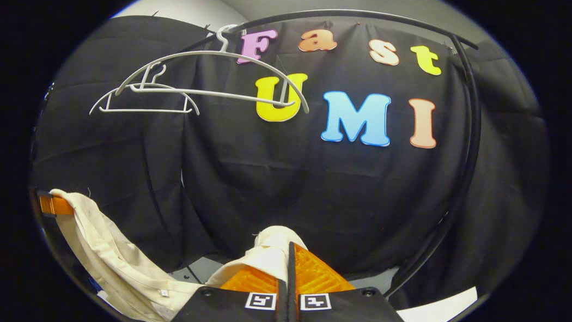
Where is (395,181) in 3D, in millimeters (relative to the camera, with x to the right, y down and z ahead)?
(557, 108, 757)

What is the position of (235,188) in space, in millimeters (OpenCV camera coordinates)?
(-301, 179, 989)

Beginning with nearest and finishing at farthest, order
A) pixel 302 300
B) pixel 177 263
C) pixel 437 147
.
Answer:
pixel 302 300 → pixel 437 147 → pixel 177 263

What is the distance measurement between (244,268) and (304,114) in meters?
0.85

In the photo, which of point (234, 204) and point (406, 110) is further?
point (234, 204)

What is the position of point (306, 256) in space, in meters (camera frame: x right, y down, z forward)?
(0.015, 0.082, 0.113)

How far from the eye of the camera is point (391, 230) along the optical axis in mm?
802

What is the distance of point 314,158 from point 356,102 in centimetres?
39.3

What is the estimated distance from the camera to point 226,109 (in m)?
0.94

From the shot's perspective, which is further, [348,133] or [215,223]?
[215,223]

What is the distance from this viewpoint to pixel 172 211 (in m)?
0.92

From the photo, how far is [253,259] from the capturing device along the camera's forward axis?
10.2 cm

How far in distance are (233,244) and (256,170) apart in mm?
650

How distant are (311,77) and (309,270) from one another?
967mm

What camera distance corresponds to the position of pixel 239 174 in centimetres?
95.5

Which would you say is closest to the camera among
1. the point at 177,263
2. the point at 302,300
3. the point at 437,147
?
the point at 302,300

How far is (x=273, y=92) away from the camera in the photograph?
0.90 m

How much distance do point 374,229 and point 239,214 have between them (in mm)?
808

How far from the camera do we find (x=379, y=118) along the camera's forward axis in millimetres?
757

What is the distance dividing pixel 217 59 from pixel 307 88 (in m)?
0.70

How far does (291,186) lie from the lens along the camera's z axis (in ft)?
2.96

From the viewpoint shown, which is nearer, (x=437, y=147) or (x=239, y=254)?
(x=437, y=147)

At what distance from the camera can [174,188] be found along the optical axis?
37.12 inches
